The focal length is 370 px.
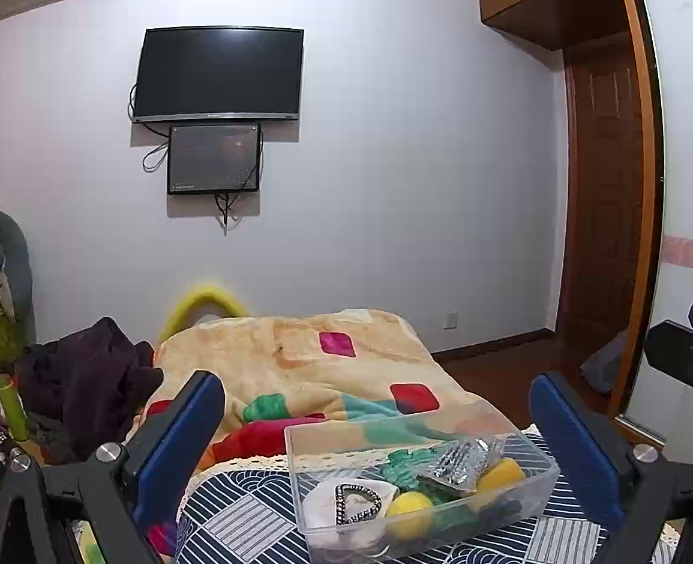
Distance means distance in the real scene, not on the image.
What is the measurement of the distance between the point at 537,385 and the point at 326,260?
1603 mm

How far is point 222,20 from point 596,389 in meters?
2.55

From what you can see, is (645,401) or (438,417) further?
(645,401)

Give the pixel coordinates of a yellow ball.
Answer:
(408, 509)

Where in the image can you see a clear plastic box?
(534, 500)

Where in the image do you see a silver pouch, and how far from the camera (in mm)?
[459,458], 315 mm

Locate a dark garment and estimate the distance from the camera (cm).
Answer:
(84, 374), 62.9 cm

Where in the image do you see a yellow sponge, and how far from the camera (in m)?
(501, 473), 0.295 m

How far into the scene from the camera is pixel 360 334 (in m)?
0.97

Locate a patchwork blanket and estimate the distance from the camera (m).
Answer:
[318,362], 0.817 m

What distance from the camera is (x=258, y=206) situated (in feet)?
5.10

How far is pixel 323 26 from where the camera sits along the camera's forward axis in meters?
1.44

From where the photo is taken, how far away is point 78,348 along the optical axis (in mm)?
687

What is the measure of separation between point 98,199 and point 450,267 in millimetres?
1789

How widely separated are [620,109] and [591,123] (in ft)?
0.82

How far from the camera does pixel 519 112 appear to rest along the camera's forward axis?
188.1cm

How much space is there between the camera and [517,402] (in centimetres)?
160.8

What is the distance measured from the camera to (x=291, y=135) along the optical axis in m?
1.53

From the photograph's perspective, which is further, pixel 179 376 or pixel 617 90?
pixel 617 90

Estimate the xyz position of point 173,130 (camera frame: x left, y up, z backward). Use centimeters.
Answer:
(71.6, 60.6, -129.7)

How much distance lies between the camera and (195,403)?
100 mm

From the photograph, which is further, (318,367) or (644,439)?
(644,439)

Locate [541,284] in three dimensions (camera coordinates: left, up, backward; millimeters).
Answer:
(-1298, -24, -2225)
